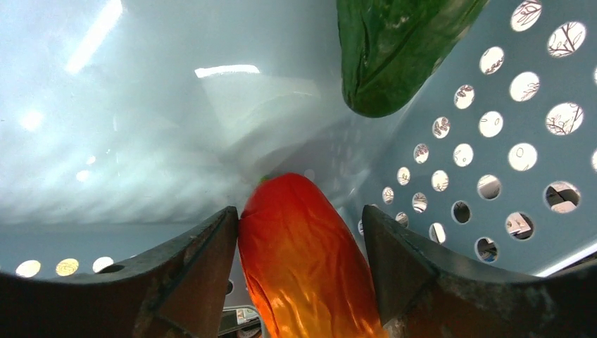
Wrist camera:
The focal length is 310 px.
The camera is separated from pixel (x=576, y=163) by 7 centimeters.
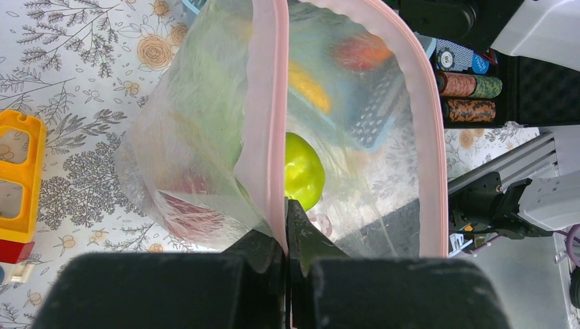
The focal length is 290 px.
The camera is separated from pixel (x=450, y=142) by 56 centimeters.
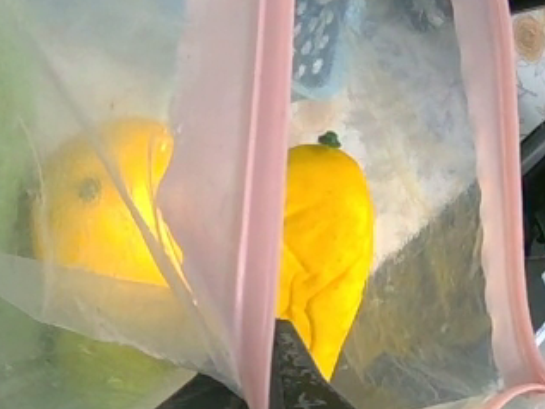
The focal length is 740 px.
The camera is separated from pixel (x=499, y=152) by 20 centimeters.
